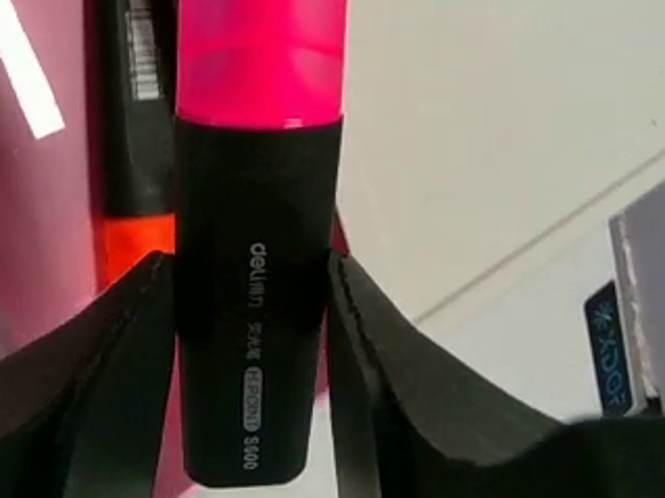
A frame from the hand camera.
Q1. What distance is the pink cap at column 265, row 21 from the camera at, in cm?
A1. 11.8 centimetres

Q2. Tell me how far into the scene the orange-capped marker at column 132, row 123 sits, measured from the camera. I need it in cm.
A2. 23.6 centimetres

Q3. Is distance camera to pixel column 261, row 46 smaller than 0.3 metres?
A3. yes

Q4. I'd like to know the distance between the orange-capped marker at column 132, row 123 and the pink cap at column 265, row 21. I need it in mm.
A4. 128 millimetres

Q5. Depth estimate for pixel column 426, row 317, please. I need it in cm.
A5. 23.6 centimetres

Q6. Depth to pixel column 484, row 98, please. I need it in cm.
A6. 23.2 centimetres

